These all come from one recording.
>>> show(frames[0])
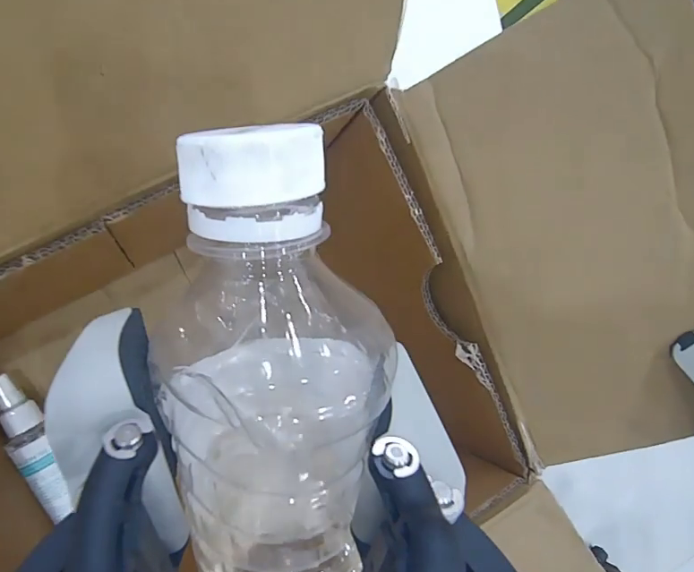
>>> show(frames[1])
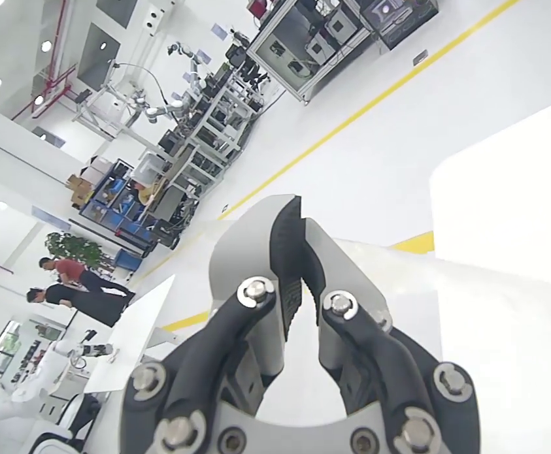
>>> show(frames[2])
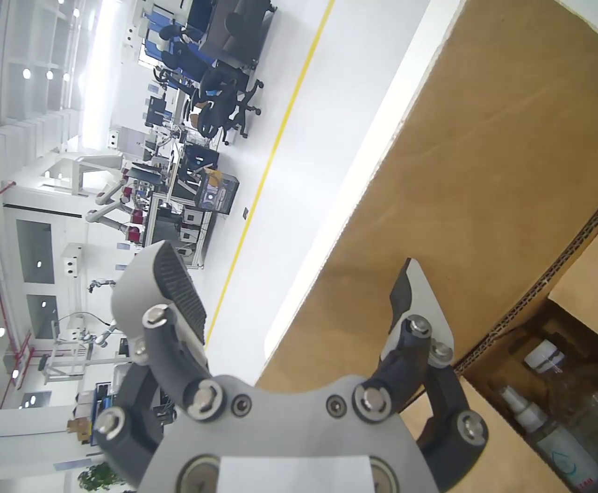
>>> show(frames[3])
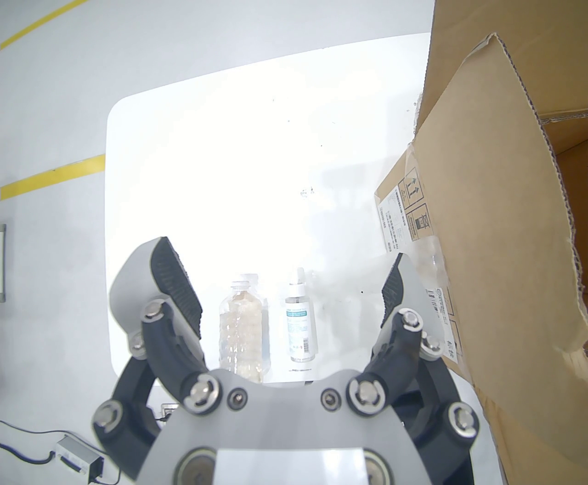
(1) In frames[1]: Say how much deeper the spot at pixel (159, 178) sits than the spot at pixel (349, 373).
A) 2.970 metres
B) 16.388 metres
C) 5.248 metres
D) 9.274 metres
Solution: C)
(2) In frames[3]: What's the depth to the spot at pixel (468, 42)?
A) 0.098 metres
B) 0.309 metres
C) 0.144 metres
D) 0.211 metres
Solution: C)
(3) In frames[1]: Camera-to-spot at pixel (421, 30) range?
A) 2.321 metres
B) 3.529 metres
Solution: A)
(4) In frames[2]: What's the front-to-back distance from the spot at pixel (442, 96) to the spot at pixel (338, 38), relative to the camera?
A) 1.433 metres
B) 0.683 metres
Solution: A)
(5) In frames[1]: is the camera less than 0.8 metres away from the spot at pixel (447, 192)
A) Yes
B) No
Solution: A)
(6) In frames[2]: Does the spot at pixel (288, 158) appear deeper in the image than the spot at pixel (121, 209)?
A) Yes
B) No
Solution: B)
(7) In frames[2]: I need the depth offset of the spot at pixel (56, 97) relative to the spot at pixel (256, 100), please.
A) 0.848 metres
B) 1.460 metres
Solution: B)
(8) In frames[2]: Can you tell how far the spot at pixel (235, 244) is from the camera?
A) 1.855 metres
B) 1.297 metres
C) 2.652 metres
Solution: C)
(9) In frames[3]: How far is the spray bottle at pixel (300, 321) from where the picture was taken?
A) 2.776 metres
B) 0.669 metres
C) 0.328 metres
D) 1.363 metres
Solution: C)
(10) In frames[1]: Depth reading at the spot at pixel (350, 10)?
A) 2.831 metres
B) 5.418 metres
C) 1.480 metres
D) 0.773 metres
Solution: A)
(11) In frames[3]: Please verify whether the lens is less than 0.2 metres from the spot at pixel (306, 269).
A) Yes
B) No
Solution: B)
